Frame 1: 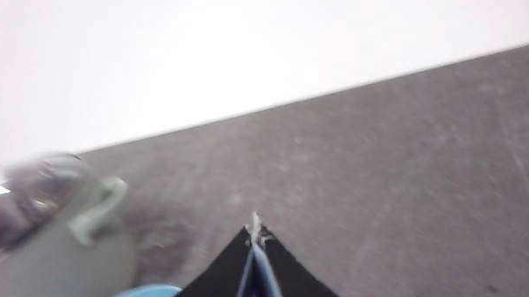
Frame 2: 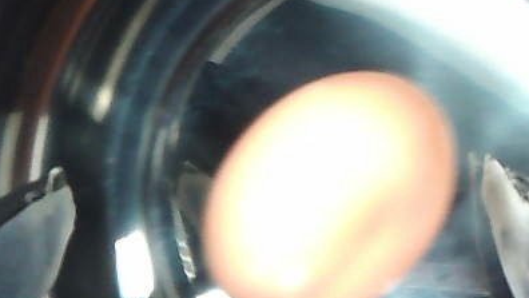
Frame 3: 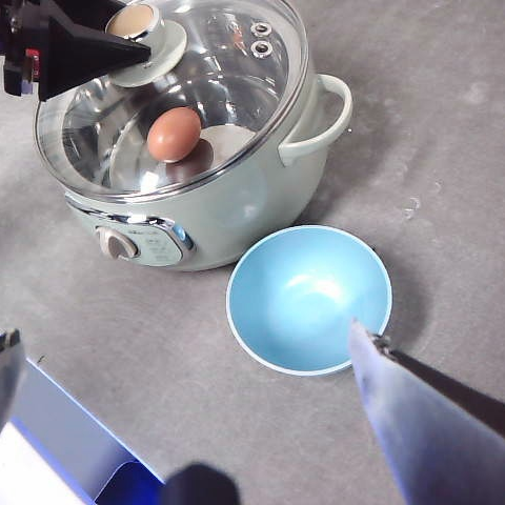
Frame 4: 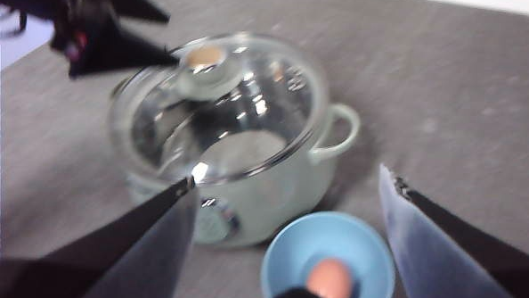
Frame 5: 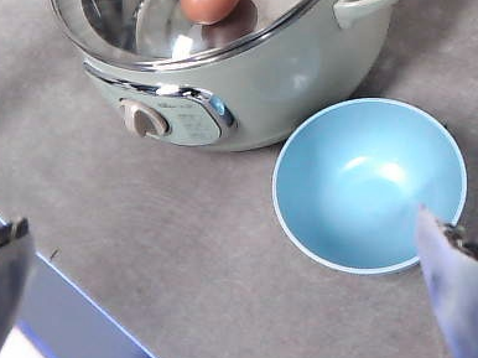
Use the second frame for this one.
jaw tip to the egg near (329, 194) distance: 29 millimetres
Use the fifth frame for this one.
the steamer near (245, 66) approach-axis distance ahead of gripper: 219 millimetres
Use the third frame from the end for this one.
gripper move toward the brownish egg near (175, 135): 14 millimetres left, then 14 millimetres up, then 326 millimetres forward
